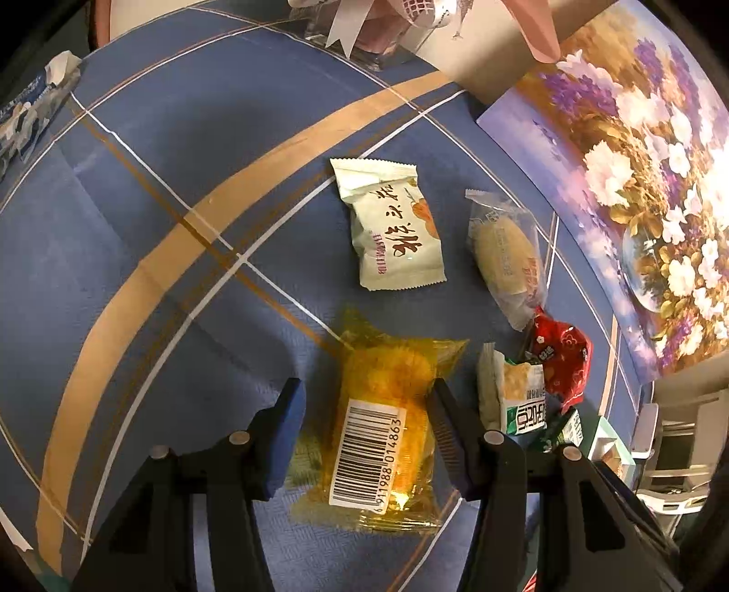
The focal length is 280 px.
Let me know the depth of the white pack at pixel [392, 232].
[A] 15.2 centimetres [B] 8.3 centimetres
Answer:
A
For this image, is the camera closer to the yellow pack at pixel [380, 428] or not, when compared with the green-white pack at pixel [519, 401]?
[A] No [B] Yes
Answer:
B
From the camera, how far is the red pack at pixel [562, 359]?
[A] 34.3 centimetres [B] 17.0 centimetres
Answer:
B
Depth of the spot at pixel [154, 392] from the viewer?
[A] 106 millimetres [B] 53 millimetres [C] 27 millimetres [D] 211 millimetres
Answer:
A
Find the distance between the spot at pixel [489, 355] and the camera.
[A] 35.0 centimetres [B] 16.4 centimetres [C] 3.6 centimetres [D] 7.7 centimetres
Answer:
B
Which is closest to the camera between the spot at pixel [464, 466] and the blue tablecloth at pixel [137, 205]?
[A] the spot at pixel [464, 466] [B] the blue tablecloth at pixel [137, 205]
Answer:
A
